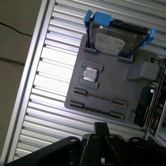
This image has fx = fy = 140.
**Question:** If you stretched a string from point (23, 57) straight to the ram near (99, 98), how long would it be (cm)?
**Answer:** 99.7 cm

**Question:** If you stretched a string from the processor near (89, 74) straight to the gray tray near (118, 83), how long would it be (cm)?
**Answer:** 8.1 cm

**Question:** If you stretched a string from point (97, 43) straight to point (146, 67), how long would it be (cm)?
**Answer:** 12.3 cm

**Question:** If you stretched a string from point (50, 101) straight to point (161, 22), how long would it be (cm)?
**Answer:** 38.2 cm

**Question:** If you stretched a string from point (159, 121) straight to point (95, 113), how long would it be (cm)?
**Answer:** 15.9 cm

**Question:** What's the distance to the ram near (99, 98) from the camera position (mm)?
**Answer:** 369 mm

